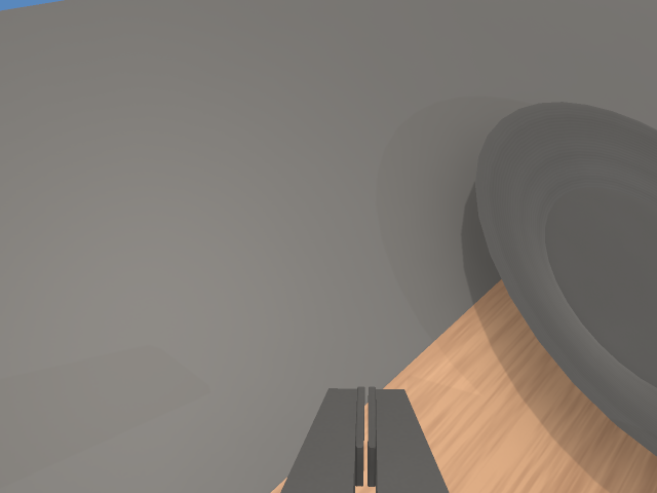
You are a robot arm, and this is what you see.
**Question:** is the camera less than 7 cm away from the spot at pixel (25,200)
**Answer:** no

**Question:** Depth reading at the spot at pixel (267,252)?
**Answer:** 18.4 cm

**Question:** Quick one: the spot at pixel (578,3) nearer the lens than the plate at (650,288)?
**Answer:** no

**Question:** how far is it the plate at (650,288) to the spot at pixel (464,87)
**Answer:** 12.7 cm

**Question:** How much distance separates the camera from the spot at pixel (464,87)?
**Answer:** 28.0 cm

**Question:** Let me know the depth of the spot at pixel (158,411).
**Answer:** 14.5 cm

